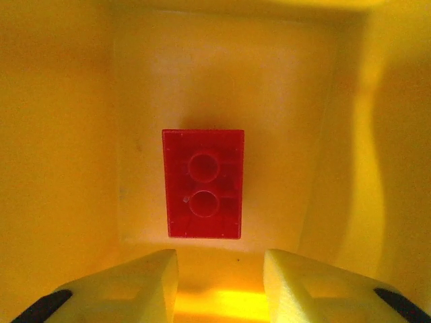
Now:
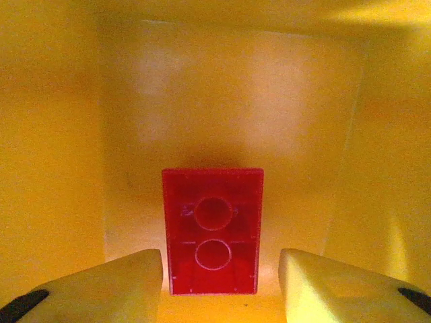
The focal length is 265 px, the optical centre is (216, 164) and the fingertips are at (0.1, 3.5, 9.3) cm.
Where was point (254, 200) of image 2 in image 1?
[237, 156]
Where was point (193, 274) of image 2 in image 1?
[188, 220]
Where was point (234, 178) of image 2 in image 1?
[220, 137]
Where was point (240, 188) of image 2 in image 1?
[226, 145]
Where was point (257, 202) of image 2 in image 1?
[239, 157]
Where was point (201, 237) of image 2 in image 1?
[194, 188]
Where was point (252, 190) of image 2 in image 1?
[235, 148]
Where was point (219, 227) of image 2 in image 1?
[209, 180]
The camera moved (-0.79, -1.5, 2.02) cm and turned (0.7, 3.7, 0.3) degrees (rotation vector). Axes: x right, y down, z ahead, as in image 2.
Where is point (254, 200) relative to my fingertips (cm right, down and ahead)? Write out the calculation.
Match in image 1: (237, 156)
Lens distortion: small
With the camera's turn undone = (237, 156) rotated by (-0.7, -3.7, -0.3) degrees = (220, 159)
Shift in y = 159 - 200 = -41 px
Pixels from centre = 159 - 164 = -5 px
Depth = (focal length * move down - pixels from centre * move ahead) / shift = (265 * (-1.5) - (-5) * 2.02) / (-41) = (-397.5 - (-10.1)) / (-41) = -387.4 / (-41) = 9.4 cm
Right of the camera = (x - centre x) * depth / focal length = (254 - 216) * 9.4 / 265 = 1.3 cm
Down from the camera = (y - centre y) * depth / focal length = (200 - 164) * 9.4 / 265 = 1.3 cm
From the fingertips = (right, down, depth) - fingertips = (1.3, 1.3, 9.4) - (0.1, 3.5, 9.3) = (1.2, -2.2, 0.1) cm
Is that point where the fingertips would close? no
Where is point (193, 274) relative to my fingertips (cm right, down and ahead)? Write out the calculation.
Match in image 1: (188, 220)
Lens distortion: small
With the camera's turn undone = (188, 220) rotated by (-0.7, -3.7, -0.3) degrees = (171, 224)
Shift in y = 224 - 274 = -50 px
Pixels from centre = 224 - 164 = 60 px
Depth = (focal length * move down - pixels from centre * move ahead) / shift = (265 * (-1.5) - 60 * 2.02) / (-50) = (-397.5 - 121.2) / (-50) = -518.7 / (-50) = 10.4 cm
Right of the camera = (x - centre x) * depth / focal length = (193 - 216) * 10.4 / 265 = -0.9 cm
Down from the camera = (y - centre y) * depth / focal length = (274 - 164) * 10.4 / 265 = 4.3 cm
From the fingertips = (right, down, depth) - fingertips = (-0.9, 4.3, 10.4) - (0.1, 3.5, 9.3) = (-1.0, 0.8, 1.1) cm
Is that point where the fingertips would close? maybe
